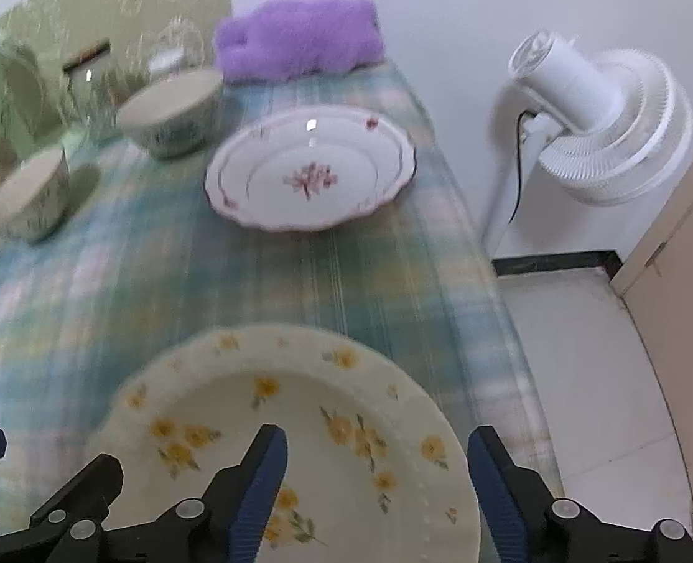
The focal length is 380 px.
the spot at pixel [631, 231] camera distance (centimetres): 92
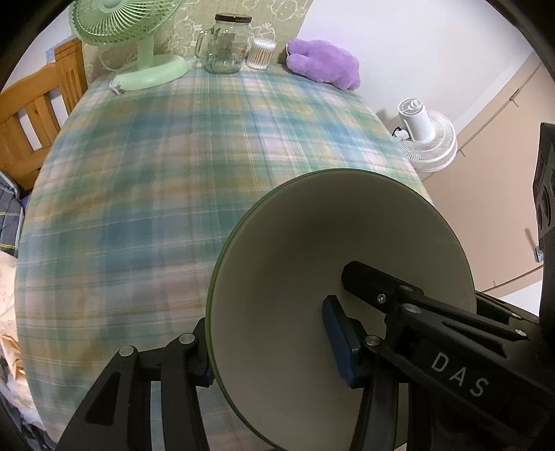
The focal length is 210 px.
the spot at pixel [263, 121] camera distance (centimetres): 29
